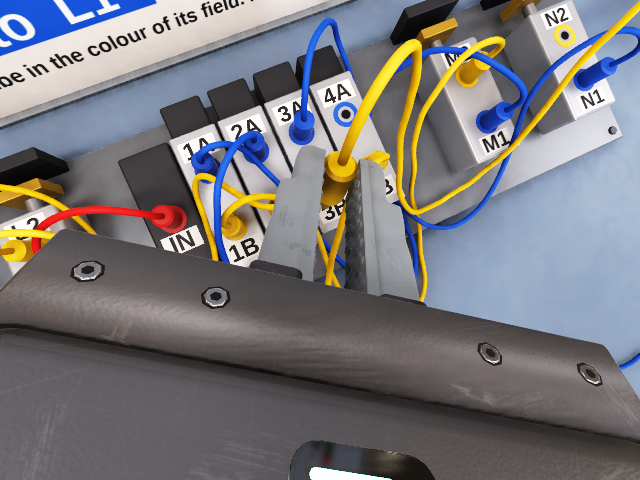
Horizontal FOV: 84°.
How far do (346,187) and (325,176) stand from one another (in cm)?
1.0

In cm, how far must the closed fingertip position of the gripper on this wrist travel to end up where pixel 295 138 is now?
12.0

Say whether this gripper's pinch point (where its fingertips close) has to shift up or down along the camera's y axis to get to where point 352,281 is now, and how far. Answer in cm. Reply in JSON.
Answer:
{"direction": "down", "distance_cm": 4.0}

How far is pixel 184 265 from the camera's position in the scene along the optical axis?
6.4 centimetres

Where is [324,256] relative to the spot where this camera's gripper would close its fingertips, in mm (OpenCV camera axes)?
(-4, 40, 107)

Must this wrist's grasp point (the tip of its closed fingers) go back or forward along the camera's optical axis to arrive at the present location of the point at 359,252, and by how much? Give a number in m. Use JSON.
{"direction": "back", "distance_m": 0.046}

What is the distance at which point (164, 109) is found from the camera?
0.835ft

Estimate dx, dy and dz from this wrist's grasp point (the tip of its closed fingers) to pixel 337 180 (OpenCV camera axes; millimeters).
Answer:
(0, 5, -12)

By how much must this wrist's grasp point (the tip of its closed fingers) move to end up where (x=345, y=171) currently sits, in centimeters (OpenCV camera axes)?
(0.3, 0.1, -1.1)

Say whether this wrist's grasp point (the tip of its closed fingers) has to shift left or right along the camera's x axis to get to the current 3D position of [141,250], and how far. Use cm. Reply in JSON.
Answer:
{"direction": "left", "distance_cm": 3.9}

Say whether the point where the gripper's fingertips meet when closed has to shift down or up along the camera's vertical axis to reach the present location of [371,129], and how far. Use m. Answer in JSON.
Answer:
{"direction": "up", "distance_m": 0.055}

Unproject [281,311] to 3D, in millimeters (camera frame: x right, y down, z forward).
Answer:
(-7, 12, 61)

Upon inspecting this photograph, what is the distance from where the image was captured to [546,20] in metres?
0.293

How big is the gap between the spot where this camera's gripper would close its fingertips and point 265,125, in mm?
128

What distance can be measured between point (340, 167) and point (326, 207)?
3.4 cm

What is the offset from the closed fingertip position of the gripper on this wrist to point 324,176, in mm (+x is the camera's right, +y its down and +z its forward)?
(-5, 3, -9)

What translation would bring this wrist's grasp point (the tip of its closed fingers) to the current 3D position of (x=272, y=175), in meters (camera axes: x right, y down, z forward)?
(-0.039, -0.016, 0.093)

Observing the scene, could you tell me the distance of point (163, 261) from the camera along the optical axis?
0.207 ft

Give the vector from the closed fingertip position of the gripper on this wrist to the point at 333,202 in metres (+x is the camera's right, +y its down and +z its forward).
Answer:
(-0.001, 0.011, 0.006)
